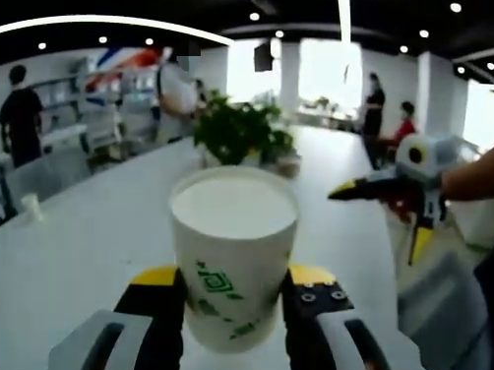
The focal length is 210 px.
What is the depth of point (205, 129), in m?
0.76
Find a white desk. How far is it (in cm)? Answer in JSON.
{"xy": [67, 260], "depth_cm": 38.5}
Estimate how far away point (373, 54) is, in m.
3.49
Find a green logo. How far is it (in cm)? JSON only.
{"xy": [214, 281], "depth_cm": 7.5}
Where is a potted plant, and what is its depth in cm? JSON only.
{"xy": [237, 131], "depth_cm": 69.1}
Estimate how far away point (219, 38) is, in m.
4.74
